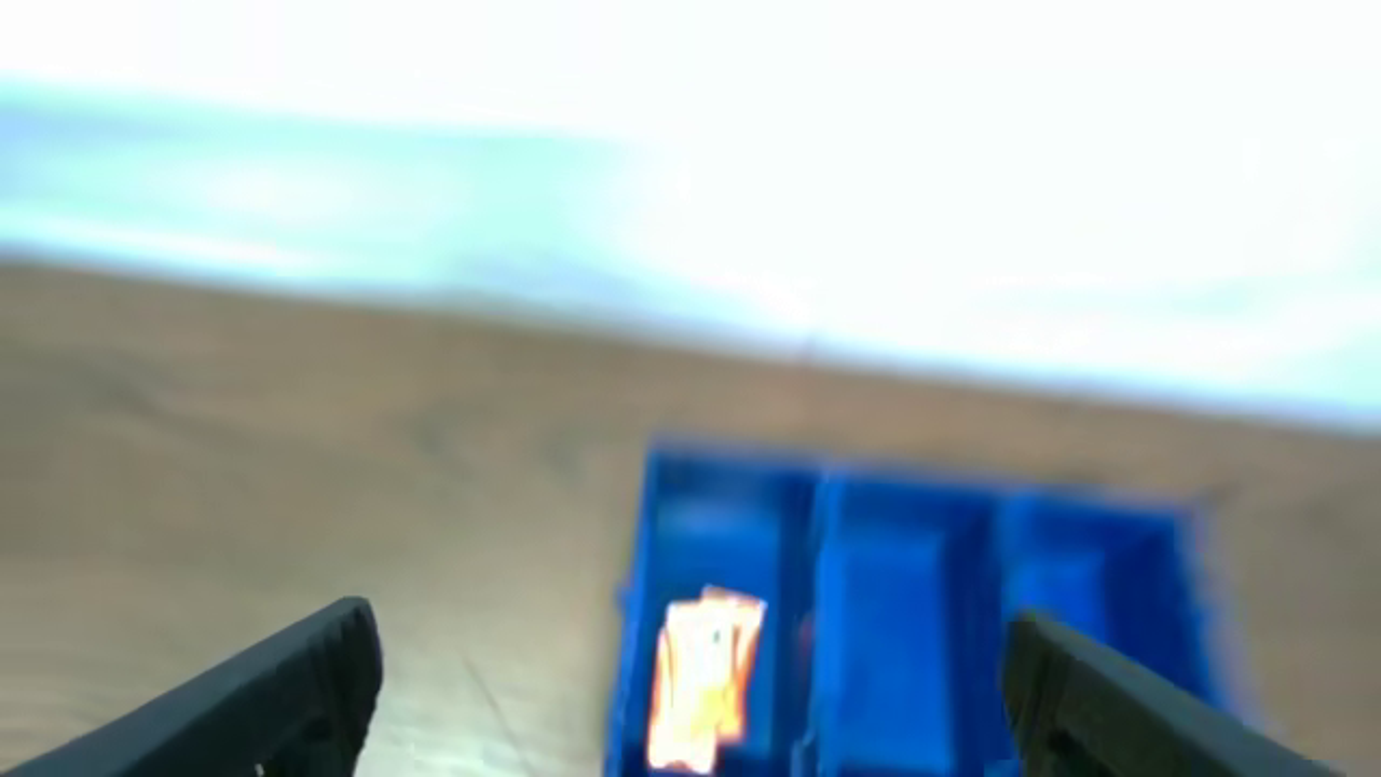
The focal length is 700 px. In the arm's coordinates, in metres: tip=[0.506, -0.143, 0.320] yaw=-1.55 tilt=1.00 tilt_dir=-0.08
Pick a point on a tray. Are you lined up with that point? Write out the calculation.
Tray: at (907, 626)
Going straight down, the gripper lands at: (613, 747)
Error right in the picture ≈ 0.170 m
Error up in the picture ≈ 0.074 m
Picture right, in the arm's axes = (cos(yaw), sin(yaw)) = (cos(-1.55), sin(-1.55)) = (0.021, -1.000)
Picture up, in the arm's axes = (-sin(yaw), cos(yaw)) = (1.000, 0.021)
Move = error right × picture right + error up × picture up = 0.170 × (0.021, -1.000) + 0.074 × (1.000, 0.021) = (0.078, -0.168) m
Target = tip + move = (0.506, -0.143) + (0.078, -0.168) = (0.584, -0.311) m
Length of the move = √(0.078² + (-0.168)²) = 0.185 m
Lined up (within 0.02 m)? 0.185 ≥ 0.02, so no
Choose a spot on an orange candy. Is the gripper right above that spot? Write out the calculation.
Orange candy: at (706, 674)
Going straight down, the gripper lands at: (613, 747)
Error right in the picture ≈ 0.044 m
Error up in the picture ≈ 0.035 m
Picture right, in the arm's axes = (cos(yaw), sin(yaw)) = (cos(-1.55), sin(-1.55)) = (0.021, -1.000)
Picture up, in the arm's axes = (-sin(yaw), cos(yaw)) = (1.000, 0.021)
Move = error right × picture right + error up × picture up = 0.044 × (0.021, -1.000) + 0.035 × (1.000, 0.021) = (0.036, -0.043) m
Target = tip + move = (0.506, -0.143) + (0.036, -0.043) = (0.542, -0.186) m
Length of the move = √(0.036² + (-0.043)²) = 0.056 m
Lined up (within 0.02 m)? 0.056 ≥ 0.02, so no
